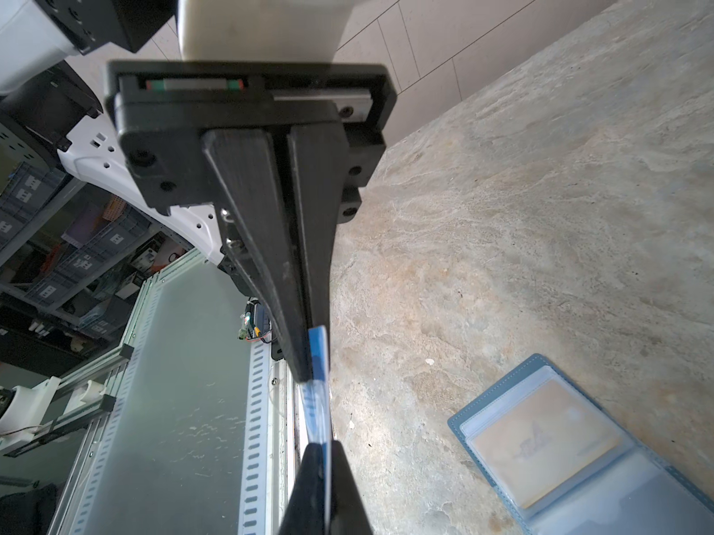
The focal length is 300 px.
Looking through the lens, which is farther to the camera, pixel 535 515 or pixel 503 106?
pixel 503 106

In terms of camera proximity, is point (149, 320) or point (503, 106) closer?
point (503, 106)

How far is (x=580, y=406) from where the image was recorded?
0.848 ft

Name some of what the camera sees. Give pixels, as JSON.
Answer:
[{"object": "card", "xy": [317, 406]}]

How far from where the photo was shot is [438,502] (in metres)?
0.266

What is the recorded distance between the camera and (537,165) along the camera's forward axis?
16.99 inches

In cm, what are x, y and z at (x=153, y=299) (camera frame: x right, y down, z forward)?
(-54.1, 7.9, 72.8)

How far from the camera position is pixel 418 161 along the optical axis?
547mm

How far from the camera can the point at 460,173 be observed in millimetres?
486

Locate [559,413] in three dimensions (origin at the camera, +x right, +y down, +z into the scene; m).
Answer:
(0.161, 0.111, 0.260)

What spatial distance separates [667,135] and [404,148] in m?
0.329

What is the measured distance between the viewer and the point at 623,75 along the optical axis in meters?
0.455

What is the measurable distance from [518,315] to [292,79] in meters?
0.311

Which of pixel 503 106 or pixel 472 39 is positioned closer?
pixel 503 106

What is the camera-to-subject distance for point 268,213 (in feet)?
0.295

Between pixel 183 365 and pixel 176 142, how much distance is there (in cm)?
55.5

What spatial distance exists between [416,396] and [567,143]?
354mm

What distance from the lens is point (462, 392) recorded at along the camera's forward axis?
0.310m
